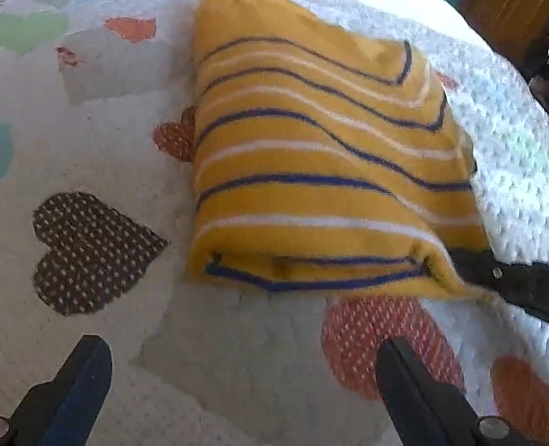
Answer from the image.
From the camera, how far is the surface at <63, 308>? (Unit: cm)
17.7 cm

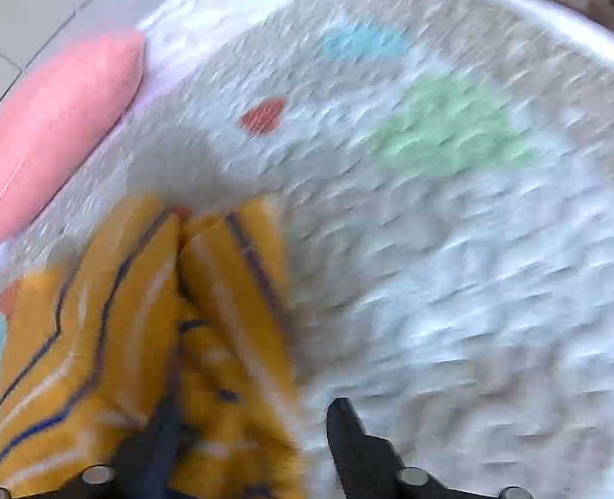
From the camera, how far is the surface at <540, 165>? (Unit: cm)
13.9 cm

